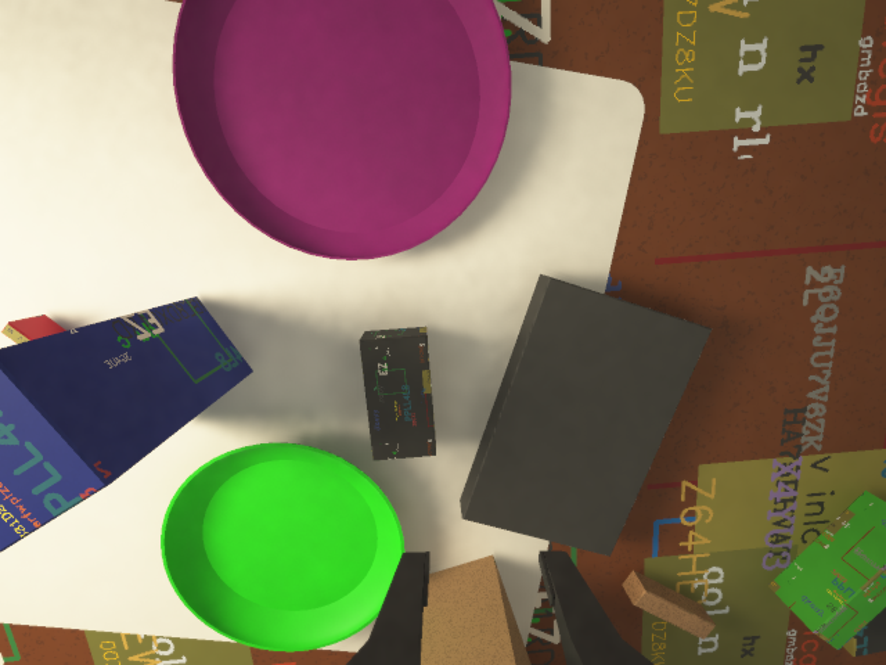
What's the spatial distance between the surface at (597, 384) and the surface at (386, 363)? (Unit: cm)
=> 11
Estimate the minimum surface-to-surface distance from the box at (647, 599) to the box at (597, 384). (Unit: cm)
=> 4
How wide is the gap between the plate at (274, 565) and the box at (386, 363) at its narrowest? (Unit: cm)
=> 1
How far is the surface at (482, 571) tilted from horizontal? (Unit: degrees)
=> 90
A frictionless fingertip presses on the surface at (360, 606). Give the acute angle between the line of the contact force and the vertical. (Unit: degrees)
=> 36
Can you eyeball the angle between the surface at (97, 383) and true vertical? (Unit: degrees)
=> 0
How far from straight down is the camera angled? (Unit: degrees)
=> 13
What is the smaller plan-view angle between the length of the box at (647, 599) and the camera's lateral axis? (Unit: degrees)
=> 30
